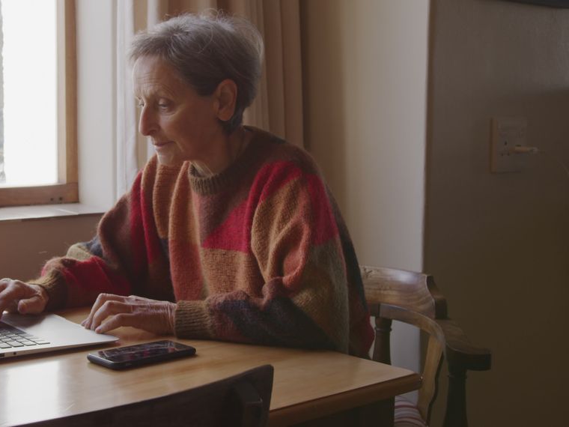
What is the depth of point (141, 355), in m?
1.16
